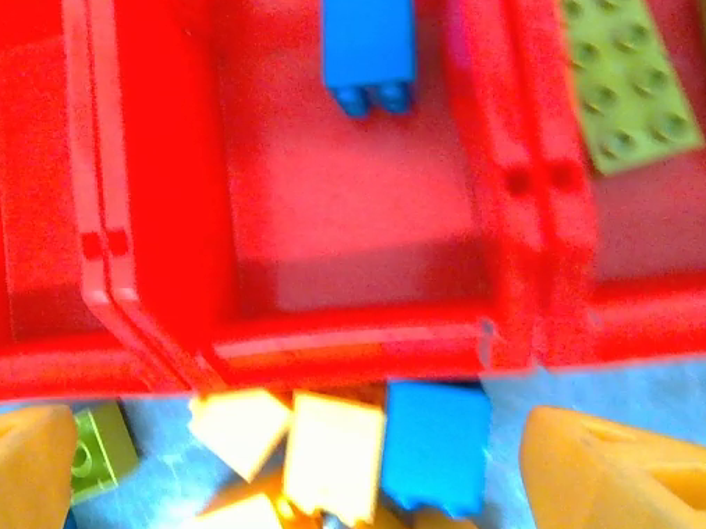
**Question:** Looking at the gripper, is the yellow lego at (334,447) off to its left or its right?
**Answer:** right

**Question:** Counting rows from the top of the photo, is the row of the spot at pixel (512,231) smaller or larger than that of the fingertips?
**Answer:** smaller

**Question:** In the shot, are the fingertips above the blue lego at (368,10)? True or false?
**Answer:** false

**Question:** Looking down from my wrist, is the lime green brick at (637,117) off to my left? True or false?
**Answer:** false

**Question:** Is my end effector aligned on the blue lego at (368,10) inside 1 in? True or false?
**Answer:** false

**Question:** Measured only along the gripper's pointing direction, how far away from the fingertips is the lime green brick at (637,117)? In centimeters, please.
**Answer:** ~10.6 cm

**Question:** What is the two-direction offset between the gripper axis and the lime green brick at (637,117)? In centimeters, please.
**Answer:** 11.0 cm right / 2.8 cm up

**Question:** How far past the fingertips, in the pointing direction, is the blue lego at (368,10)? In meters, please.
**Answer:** ~0.137 m

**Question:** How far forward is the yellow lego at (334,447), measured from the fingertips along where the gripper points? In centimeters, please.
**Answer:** ~6.8 cm

